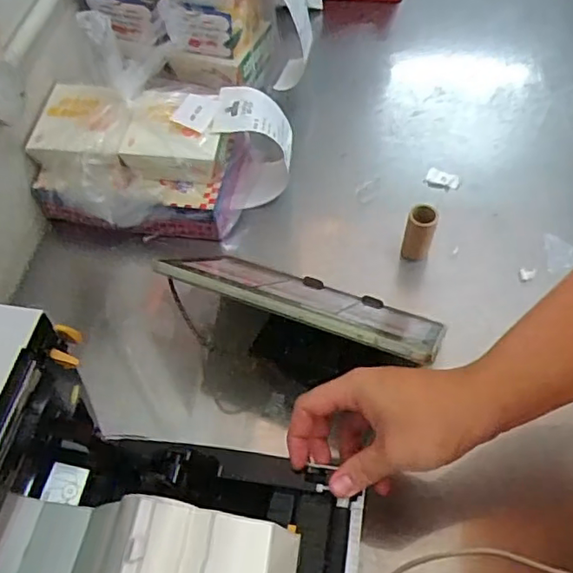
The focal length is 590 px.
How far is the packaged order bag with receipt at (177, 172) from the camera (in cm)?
70.4
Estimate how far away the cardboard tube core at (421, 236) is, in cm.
65.1
